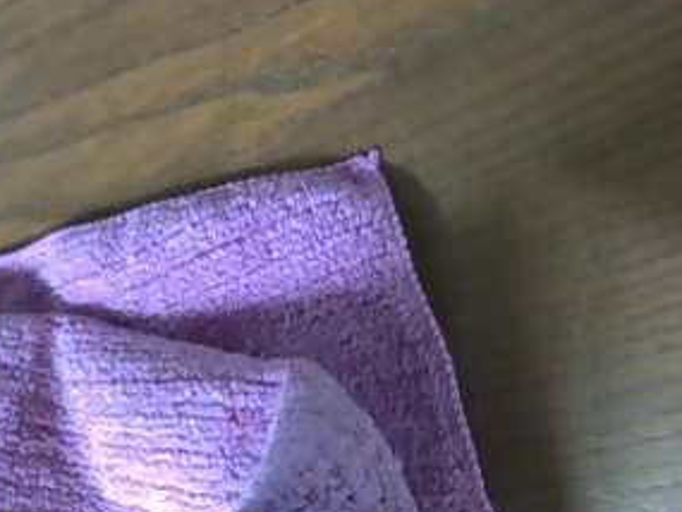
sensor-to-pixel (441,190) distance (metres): 0.181
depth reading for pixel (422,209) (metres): 0.183
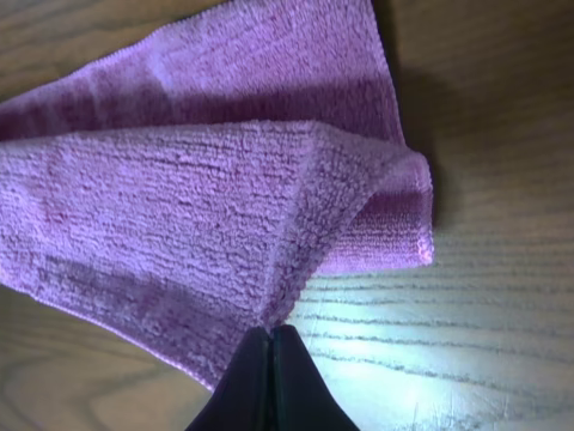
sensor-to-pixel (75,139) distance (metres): 0.177
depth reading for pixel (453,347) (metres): 0.162
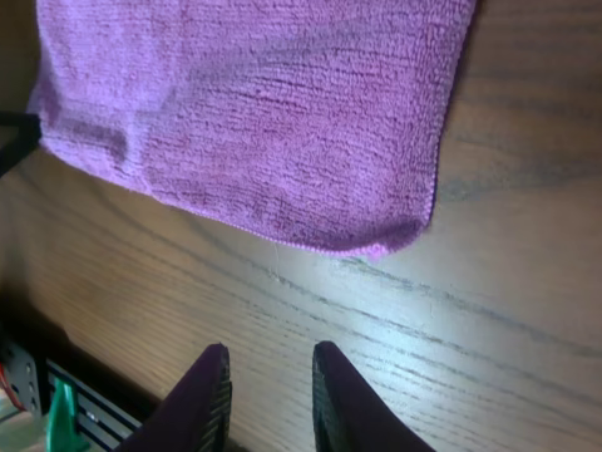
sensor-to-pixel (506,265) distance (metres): 0.161
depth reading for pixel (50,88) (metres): 0.276
